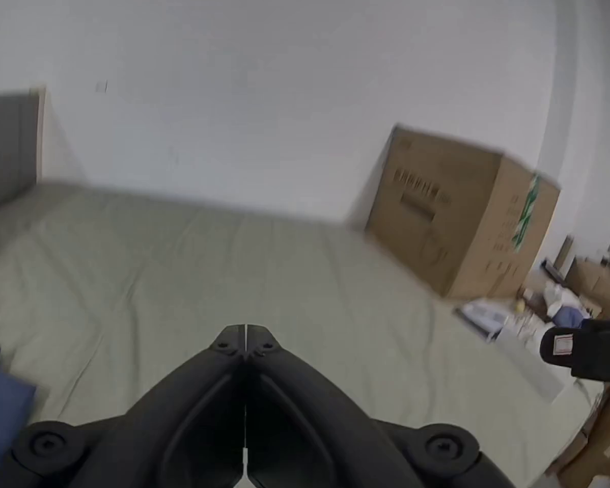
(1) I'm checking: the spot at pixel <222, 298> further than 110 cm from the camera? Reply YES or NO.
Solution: NO
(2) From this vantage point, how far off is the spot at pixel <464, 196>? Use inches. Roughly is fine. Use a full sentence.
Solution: Along the camera's viewing axis, the spot at pixel <464, 196> is 34 in out.
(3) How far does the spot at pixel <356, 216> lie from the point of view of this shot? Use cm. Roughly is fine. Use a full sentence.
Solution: The camera sees the spot at pixel <356, 216> at a depth of 137 cm.
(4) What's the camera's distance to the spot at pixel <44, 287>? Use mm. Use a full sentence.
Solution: The spot at pixel <44, 287> is at a depth of 406 mm.
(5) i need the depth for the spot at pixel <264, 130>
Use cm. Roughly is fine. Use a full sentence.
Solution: Seen from the camera, the spot at pixel <264, 130> lies at a depth of 106 cm.
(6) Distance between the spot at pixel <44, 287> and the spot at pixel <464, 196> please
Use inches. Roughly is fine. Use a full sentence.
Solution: The distance of the spot at pixel <44, 287> from the spot at pixel <464, 196> is about 45 in.
